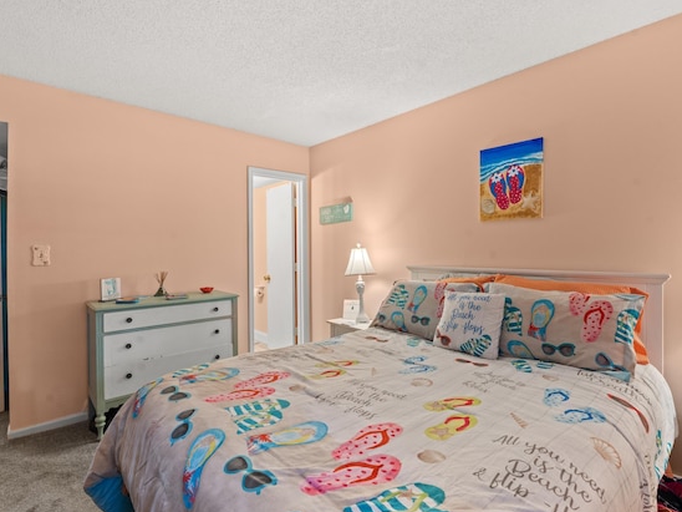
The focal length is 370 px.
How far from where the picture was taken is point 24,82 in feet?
8.18

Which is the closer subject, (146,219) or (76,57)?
(76,57)

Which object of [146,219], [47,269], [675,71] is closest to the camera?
[675,71]

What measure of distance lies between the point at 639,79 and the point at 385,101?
1.61 meters

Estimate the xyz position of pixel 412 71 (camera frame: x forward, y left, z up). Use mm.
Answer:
(2485, -484, 1251)

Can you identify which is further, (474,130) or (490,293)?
(474,130)

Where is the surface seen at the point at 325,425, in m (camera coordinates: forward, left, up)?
(1.19, 0.05, -0.55)

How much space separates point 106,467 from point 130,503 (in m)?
0.18

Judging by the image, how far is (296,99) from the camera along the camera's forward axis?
289 centimetres

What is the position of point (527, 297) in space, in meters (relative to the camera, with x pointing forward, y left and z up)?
(2.01, -1.01, -0.22)

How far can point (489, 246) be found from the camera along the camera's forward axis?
270 cm

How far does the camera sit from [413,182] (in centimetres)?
320

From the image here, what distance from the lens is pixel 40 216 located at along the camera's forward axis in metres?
2.57

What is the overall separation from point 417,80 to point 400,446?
7.90ft

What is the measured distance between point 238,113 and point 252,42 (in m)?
1.14

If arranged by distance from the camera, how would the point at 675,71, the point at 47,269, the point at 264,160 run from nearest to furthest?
the point at 675,71, the point at 47,269, the point at 264,160

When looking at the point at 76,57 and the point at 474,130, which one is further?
the point at 474,130

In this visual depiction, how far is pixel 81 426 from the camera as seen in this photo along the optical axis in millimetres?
2680

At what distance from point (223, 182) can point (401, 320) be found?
2193mm

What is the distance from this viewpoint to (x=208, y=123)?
3.41 metres

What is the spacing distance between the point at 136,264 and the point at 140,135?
1.08 m

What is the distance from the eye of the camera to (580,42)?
217 cm

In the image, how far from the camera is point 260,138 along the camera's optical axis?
3796mm
